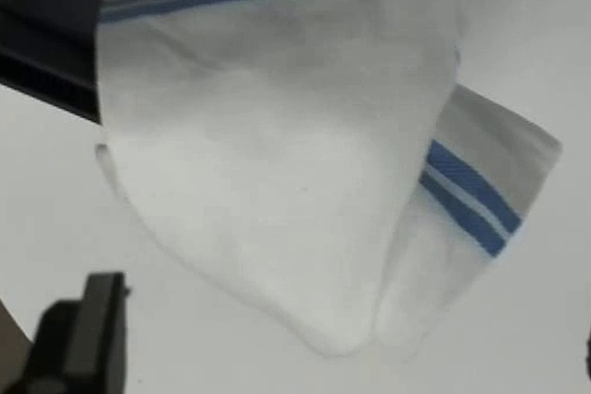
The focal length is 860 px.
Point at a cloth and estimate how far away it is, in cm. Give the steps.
Location: (319, 173)
Endpoints: (152, 231), (457, 38)
Size in the image = √((457 - 152)² + (231 - 38)²) = 361 px
Physical size ≈ 14.2 cm
Distance = focal length · physical size / size in the image = 860 · 14.2 / 361 = 33.8 cm
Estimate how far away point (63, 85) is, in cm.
35.5
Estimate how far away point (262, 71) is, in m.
0.33
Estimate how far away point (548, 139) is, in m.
0.37
